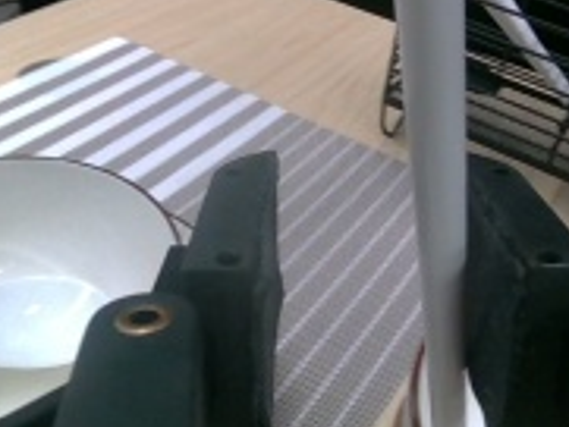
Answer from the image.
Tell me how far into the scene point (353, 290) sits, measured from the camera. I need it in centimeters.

32.7 cm from the camera.

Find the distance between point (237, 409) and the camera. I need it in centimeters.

About 8.2 cm from the camera.

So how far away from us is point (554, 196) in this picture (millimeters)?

It's roughly 404 mm from the lens.

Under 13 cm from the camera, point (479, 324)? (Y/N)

Y

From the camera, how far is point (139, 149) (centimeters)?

The depth is 39.2 cm.

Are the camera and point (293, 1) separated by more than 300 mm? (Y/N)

Y

